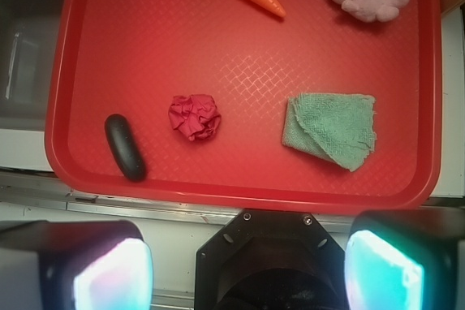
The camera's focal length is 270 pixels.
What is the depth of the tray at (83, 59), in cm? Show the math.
True size ≈ 42.6 cm
Edges: (53, 76), (440, 76)
Size in the image = 440 - 53 = 387 px
Depth = focal length · true size / size in the image = 270 · 42.6 / 387 = 29.7 cm
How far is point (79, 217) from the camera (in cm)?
29.6
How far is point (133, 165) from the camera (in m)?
0.275
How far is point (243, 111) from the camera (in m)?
0.291
